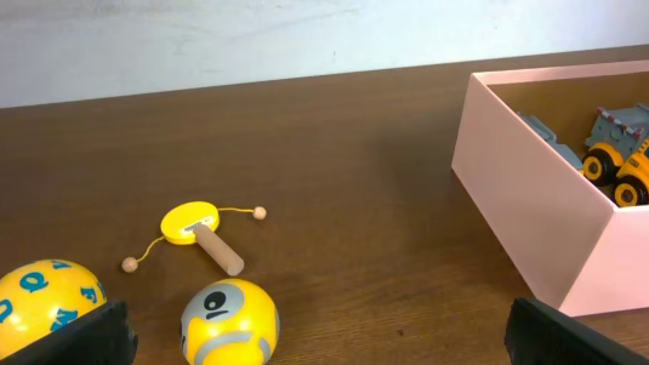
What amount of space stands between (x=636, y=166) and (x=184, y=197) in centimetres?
40.7

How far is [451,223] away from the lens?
0.347 metres

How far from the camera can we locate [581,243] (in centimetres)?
23.2

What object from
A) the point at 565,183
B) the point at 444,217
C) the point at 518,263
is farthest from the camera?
the point at 444,217

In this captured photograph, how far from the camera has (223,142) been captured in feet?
1.526

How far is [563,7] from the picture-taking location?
634 mm

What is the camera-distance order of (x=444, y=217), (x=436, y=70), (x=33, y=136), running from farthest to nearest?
(x=436, y=70) > (x=33, y=136) > (x=444, y=217)

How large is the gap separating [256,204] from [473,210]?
0.661ft

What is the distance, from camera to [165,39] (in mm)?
542

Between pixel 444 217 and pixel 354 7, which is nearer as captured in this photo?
pixel 444 217

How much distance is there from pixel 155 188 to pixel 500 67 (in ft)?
1.789

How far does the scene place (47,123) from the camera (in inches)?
20.20

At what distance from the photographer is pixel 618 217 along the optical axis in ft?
0.680

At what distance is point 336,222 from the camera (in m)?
0.352

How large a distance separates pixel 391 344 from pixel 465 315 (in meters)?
0.058

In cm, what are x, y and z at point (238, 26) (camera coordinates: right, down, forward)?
(-12.1, -22.0, 55.1)

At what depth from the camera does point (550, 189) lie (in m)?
0.256

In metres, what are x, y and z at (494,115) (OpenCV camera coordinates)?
(0.137, -0.054, 0.316)

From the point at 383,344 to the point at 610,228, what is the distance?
15.0 cm

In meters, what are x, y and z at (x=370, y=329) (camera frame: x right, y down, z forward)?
(0.031, 0.100, 0.268)

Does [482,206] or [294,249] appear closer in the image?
[294,249]

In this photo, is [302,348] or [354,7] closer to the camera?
[302,348]

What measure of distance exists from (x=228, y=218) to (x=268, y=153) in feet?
0.362
